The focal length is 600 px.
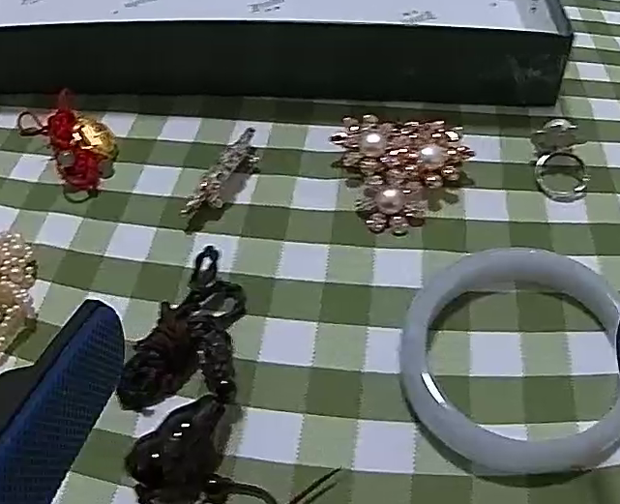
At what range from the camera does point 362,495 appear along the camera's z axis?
139mm

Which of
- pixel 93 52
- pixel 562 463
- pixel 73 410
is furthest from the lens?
pixel 93 52

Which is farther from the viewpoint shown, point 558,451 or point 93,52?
point 93,52

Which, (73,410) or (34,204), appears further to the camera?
(34,204)

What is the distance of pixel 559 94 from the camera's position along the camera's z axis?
9.20 inches

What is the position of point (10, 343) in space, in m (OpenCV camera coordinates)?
(-0.093, 0.032, 0.168)

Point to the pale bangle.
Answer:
(516,368)

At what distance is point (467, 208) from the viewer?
0.196 meters

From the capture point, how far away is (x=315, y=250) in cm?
18.9

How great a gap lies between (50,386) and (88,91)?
190 mm

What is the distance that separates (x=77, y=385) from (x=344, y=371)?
8.2cm

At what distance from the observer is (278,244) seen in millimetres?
191

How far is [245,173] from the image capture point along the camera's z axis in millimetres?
213

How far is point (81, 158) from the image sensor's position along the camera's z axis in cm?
20.9

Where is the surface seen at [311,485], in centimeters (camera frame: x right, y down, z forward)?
(-0.1, 5.8, 14.1)

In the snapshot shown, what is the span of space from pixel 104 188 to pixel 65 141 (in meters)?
0.025

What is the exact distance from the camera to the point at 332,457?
146mm
